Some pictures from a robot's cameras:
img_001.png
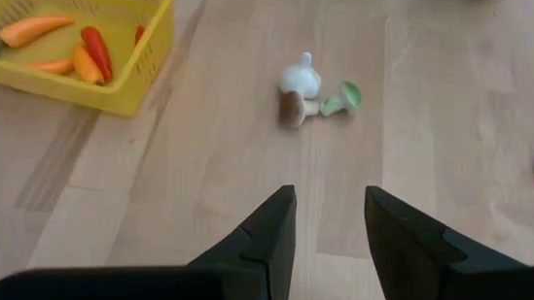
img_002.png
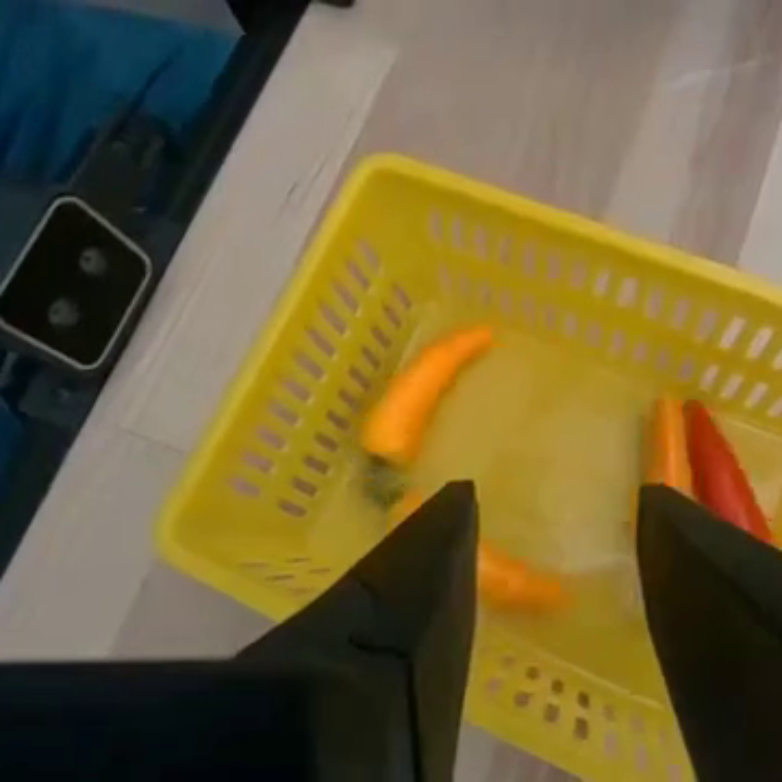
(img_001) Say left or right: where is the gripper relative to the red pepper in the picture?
right
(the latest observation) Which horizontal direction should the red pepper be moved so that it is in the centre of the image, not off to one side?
left
